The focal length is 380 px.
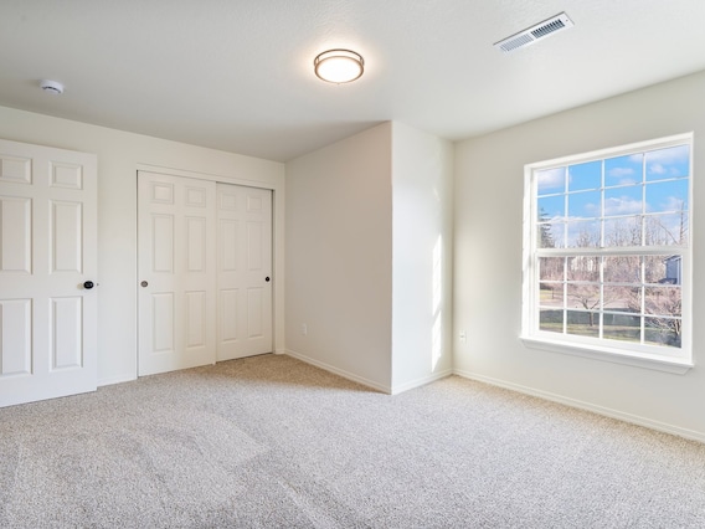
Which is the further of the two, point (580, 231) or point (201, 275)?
point (201, 275)

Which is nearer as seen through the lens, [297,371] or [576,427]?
[576,427]

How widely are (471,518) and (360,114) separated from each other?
285cm

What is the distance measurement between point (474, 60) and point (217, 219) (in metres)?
3.05

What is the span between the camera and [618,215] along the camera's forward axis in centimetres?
302

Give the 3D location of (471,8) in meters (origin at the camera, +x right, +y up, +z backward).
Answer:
(0.58, 1.26, -1.89)

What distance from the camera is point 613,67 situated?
248cm

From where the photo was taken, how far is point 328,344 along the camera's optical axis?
4.03 metres

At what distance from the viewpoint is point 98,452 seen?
86.9 inches

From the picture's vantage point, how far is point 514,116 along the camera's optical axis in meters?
3.28

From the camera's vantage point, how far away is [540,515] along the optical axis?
1786 mm

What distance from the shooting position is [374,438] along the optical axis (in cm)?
250

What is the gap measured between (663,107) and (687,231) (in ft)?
2.86

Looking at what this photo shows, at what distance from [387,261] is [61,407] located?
2881 mm

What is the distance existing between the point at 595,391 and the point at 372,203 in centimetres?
235

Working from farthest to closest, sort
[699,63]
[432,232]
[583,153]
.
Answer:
[432,232] > [583,153] > [699,63]

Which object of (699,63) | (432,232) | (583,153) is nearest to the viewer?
(699,63)

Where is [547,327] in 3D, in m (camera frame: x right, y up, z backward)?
(1.74, -0.56, -3.46)

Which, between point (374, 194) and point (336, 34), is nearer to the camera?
point (336, 34)

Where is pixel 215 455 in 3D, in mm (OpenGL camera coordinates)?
(-827, -1143, -2229)

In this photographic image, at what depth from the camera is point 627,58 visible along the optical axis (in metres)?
2.38

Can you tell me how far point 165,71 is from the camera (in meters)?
2.41

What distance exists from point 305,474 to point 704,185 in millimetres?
3077
